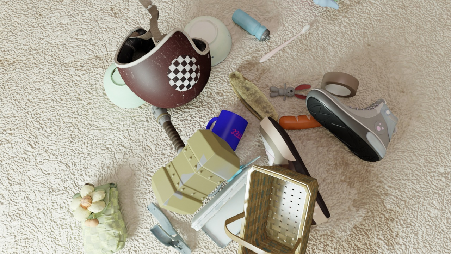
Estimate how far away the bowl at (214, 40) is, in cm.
93.7
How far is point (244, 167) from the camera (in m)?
0.82
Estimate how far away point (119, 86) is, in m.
0.89
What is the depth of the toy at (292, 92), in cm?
90.3
